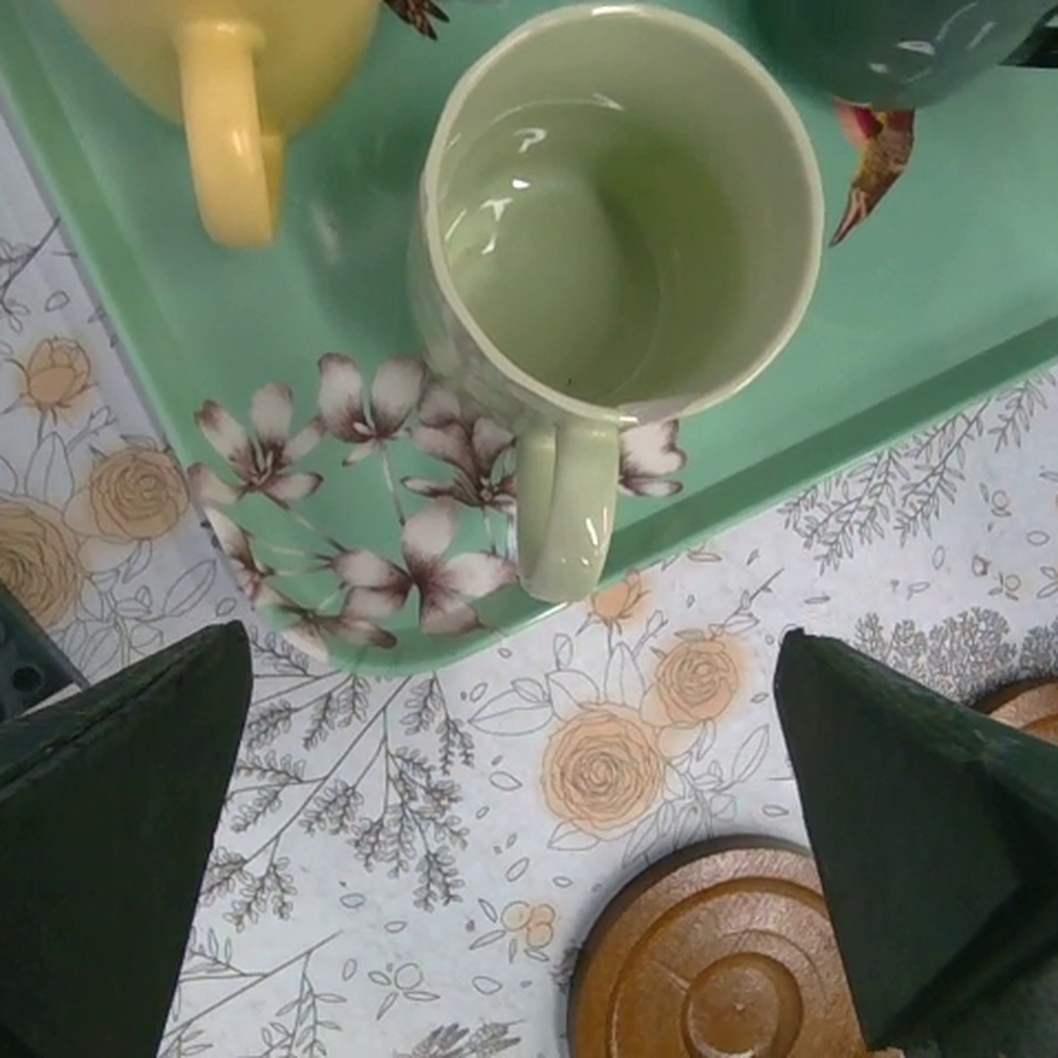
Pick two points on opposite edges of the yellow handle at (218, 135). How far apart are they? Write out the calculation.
Physical size ≈ 1.4 cm
Opposite edges: (188, 140), (262, 128)
Apparent size = √((262 - 188)² + (140 - 128)²) = 75 px
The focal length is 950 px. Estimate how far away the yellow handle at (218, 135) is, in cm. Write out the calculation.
Distance = focal length × physical size / apparent size = 950 × 1.4 / 75 = 17.7 cm
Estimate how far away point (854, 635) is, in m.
0.311
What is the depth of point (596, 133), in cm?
24.9
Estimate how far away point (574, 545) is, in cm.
21.1
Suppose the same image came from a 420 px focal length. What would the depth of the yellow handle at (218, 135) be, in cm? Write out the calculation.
Distance = focal length × physical size / apparent size = 420 × 1.4 / 75 = 7.8 cm
